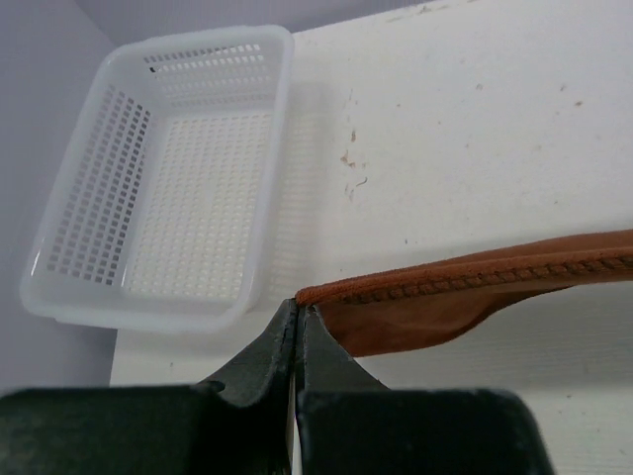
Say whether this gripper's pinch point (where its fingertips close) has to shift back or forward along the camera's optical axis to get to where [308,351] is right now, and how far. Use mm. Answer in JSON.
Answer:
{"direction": "back", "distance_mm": 57}

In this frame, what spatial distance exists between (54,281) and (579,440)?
530 millimetres

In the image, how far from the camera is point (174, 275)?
47.3cm

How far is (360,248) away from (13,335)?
0.372 meters

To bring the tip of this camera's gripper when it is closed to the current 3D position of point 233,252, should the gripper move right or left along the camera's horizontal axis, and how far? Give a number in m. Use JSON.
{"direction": "left", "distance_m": 0.099}

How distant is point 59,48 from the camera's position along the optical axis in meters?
0.486

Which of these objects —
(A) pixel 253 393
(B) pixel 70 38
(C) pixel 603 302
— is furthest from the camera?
(B) pixel 70 38

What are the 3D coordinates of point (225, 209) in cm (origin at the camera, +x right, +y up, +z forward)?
(-12.4, 4.0, 48.7)

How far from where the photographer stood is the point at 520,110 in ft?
1.439

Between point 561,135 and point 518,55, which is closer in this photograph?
point 561,135

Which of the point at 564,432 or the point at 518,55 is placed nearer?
the point at 564,432

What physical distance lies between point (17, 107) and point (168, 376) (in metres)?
0.343

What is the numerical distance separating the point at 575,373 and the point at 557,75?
33.0 centimetres

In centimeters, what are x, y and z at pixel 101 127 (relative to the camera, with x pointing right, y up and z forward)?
(-27.6, 14.1, 47.6)

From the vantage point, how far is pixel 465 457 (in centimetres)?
3.0

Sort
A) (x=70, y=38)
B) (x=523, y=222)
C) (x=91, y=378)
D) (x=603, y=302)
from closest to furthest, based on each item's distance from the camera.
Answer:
(x=603, y=302) → (x=523, y=222) → (x=91, y=378) → (x=70, y=38)

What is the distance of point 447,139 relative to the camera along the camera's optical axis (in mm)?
449

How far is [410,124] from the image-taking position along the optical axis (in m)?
0.468

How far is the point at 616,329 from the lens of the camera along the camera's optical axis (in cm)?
34.4

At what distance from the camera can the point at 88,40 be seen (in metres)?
0.536

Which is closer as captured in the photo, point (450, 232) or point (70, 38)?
point (450, 232)

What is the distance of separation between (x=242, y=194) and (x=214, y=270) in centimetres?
10.2

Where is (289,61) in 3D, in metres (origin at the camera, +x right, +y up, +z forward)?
(-0.036, 0.192, 0.411)

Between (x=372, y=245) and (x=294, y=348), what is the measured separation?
0.336m

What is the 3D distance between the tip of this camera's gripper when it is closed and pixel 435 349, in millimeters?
269

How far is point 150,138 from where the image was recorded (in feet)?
1.778

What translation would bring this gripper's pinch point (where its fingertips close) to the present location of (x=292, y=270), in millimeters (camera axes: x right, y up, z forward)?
(-27, -10, 292)
